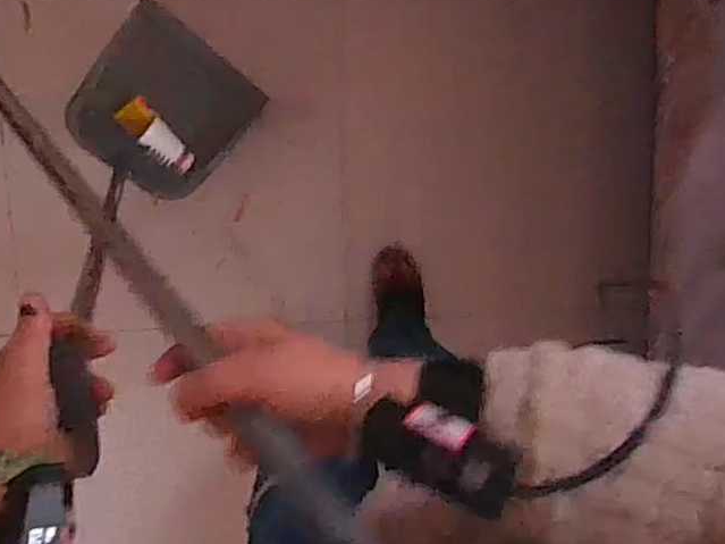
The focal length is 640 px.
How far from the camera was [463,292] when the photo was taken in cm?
149.7

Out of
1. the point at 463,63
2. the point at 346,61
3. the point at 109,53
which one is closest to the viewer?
the point at 109,53

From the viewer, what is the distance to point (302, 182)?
4.112 ft

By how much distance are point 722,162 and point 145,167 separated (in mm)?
809

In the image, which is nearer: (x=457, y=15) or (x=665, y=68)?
(x=665, y=68)

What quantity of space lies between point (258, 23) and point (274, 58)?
81 millimetres

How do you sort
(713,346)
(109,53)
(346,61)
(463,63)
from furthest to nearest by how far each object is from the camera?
(463,63)
(346,61)
(109,53)
(713,346)

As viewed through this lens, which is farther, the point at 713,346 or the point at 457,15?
the point at 457,15

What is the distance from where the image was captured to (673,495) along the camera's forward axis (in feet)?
0.913

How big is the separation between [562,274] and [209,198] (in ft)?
2.452

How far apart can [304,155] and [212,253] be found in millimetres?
261

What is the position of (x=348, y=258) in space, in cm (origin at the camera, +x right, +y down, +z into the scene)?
(-2.6, -2.7, 125.3)

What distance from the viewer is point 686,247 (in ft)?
2.612

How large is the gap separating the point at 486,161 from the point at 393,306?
43.9cm

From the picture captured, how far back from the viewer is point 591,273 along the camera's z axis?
132.4cm

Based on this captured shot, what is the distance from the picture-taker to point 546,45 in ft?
4.100

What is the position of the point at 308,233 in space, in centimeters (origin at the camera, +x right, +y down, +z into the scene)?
(-10.5, -7.5, 125.0)

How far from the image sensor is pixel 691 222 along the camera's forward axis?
782 millimetres

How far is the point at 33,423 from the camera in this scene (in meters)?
0.403

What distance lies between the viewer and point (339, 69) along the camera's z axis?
3.978 feet

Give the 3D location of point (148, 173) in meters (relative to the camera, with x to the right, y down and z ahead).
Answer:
(-0.337, -0.156, 1.022)

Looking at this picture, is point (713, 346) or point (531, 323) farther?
point (531, 323)

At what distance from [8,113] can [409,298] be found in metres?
0.794
